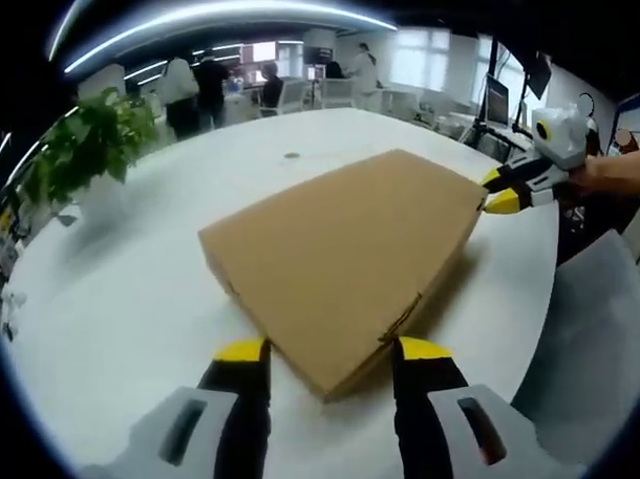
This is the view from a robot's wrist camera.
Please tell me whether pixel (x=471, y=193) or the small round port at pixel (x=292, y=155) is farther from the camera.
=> small round port at pixel (x=292, y=155)
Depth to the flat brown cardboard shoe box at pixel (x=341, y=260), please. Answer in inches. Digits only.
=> 5.3
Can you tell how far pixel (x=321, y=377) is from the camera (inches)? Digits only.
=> 3.3
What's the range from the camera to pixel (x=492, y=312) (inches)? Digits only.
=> 7.5
